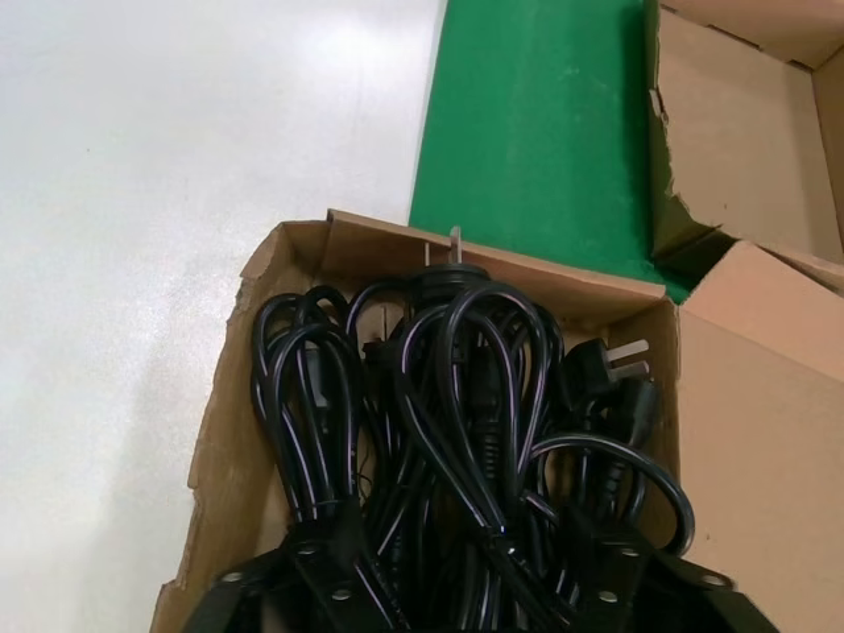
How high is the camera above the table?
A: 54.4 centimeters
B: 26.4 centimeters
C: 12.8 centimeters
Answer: B
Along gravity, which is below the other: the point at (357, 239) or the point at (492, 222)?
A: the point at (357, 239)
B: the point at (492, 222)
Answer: B
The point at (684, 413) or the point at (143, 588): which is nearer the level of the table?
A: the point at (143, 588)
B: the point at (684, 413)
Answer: A
